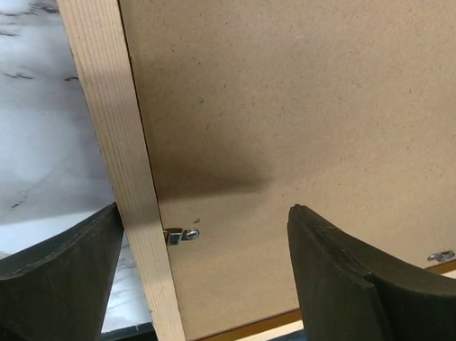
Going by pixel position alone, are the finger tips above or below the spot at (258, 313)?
Above
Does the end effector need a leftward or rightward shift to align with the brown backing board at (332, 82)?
Right
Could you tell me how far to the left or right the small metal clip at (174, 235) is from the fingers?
Left 1.7 centimeters
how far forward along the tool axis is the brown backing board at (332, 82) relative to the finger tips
4.0 centimeters
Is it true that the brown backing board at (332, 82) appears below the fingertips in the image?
No
